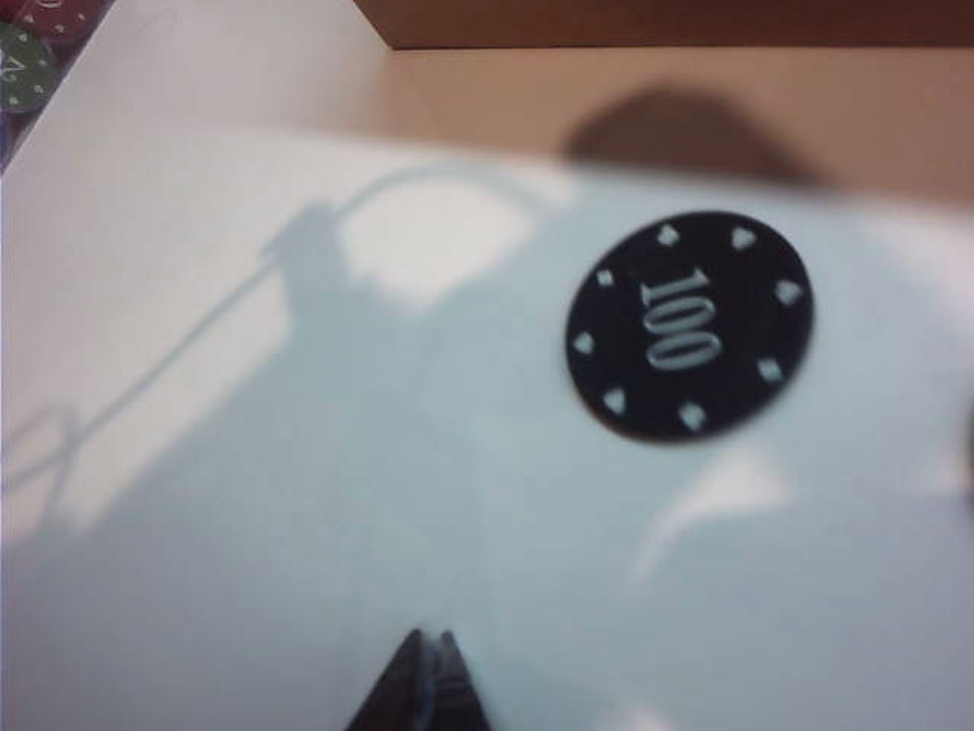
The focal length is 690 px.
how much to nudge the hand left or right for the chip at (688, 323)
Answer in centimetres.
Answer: right 3.9
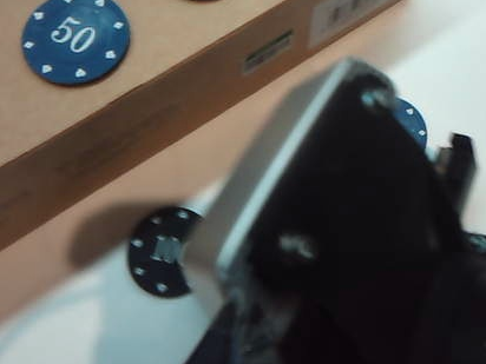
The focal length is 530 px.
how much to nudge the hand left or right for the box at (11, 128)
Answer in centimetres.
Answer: left 9.0
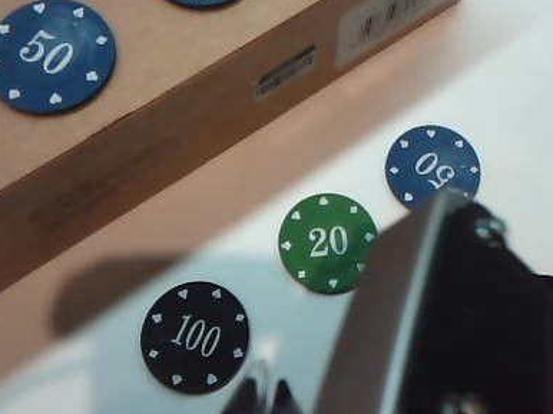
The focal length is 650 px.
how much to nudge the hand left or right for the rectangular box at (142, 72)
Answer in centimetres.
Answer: left 4.9
